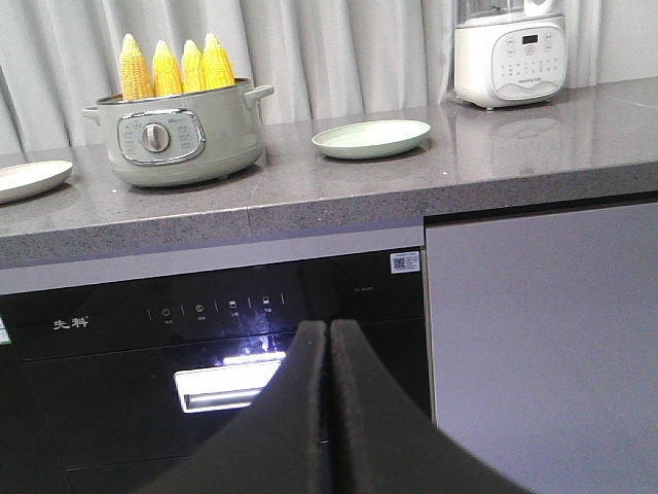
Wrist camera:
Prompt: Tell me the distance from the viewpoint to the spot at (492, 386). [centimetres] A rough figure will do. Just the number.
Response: 78

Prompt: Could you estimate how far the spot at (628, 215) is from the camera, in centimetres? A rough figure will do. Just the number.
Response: 67

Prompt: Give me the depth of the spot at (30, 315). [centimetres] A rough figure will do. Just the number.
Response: 73

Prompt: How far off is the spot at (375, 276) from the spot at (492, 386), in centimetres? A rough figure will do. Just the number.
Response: 26

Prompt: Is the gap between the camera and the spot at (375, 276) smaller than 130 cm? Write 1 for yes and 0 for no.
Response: 1

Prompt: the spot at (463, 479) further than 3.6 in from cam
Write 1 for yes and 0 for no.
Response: 0

